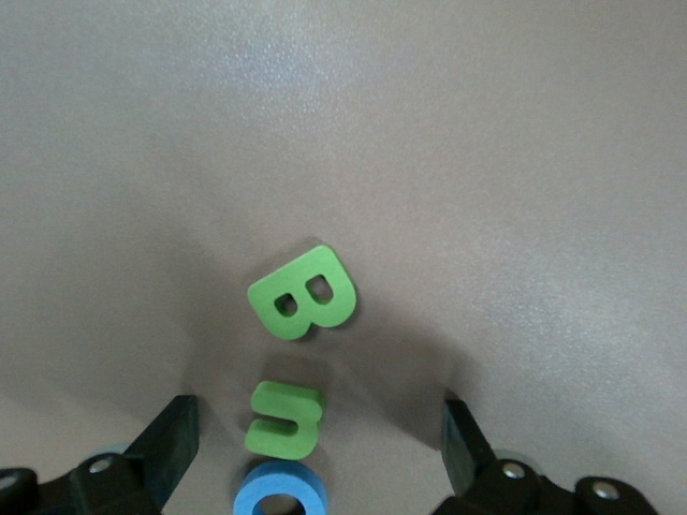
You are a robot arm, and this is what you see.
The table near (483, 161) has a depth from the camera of 13.0 cm.
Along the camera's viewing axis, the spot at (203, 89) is 12.9 cm out.
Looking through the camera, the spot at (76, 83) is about 13.0 cm away.
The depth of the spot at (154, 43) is 12.7 cm.
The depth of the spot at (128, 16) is 12.6 cm.
